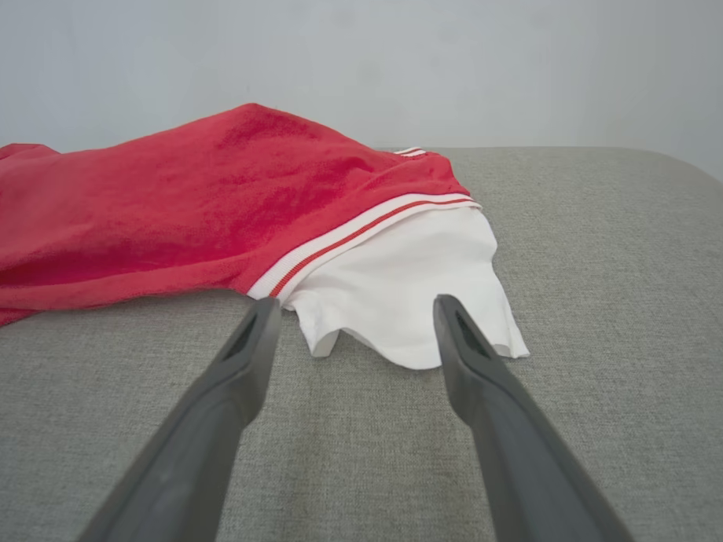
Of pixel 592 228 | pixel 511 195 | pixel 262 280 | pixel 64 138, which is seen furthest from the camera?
pixel 64 138

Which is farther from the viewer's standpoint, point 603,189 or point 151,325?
point 603,189

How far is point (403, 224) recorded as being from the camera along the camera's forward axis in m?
0.215

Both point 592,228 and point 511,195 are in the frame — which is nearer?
point 592,228

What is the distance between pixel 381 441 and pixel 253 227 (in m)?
0.129

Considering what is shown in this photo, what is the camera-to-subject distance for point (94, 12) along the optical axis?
52.8 centimetres

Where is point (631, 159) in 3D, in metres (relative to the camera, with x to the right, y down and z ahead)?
(0.281, -0.116, 0.394)

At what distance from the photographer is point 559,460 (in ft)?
0.197

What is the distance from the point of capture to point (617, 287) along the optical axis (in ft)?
0.711

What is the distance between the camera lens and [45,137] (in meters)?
0.621

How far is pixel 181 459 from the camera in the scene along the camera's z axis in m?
0.062

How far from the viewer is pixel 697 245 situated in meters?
0.253

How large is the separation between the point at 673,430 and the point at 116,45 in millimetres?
730

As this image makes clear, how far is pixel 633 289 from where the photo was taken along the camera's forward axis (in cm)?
21.6

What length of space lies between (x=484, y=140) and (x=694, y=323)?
466 millimetres

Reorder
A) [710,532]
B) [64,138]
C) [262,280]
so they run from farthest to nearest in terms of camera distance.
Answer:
[64,138], [262,280], [710,532]

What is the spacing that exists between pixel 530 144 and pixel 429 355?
0.536 m

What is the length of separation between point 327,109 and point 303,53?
77 mm

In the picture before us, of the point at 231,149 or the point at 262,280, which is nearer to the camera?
the point at 262,280

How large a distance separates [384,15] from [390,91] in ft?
0.303

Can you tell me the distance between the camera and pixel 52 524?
13.6 cm

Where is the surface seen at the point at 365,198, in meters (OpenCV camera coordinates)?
(0.002, -0.042, 0.226)

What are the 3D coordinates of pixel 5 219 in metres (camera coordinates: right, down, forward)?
(-0.208, -0.030, 0.222)
